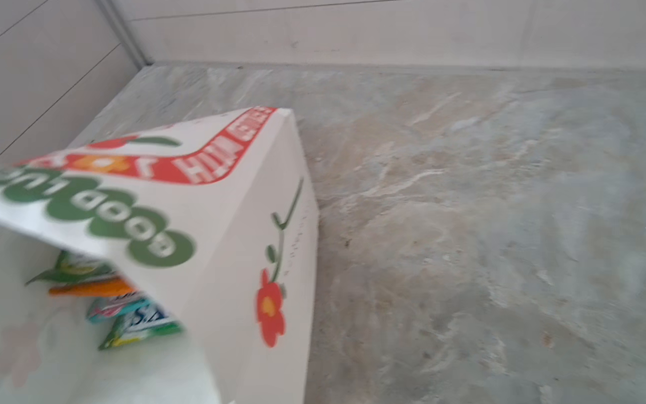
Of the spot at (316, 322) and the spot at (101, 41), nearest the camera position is the spot at (316, 322).
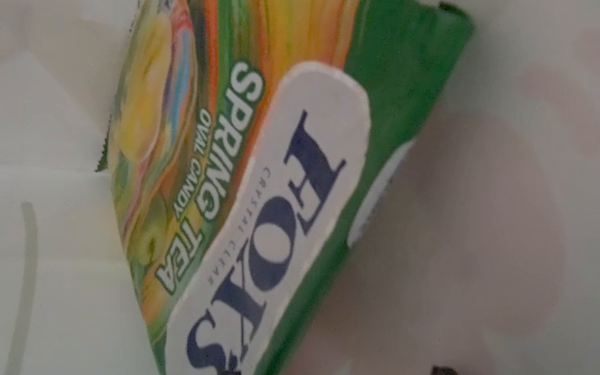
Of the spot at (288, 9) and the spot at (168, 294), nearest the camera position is the spot at (288, 9).
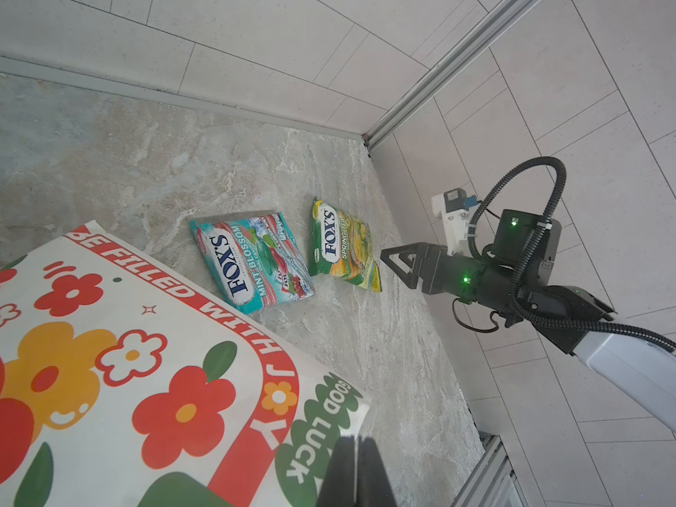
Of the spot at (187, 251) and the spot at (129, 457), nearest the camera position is the spot at (129, 457).
